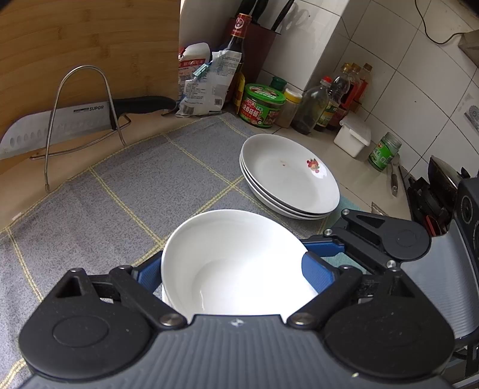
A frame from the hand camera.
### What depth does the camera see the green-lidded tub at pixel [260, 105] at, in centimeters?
~46.3 centimeters.

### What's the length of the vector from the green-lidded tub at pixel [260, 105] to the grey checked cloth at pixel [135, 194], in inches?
~13.3 inches.

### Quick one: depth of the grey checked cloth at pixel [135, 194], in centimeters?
~26.9 centimeters.

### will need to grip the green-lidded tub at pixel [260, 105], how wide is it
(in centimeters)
~9.0 centimeters.

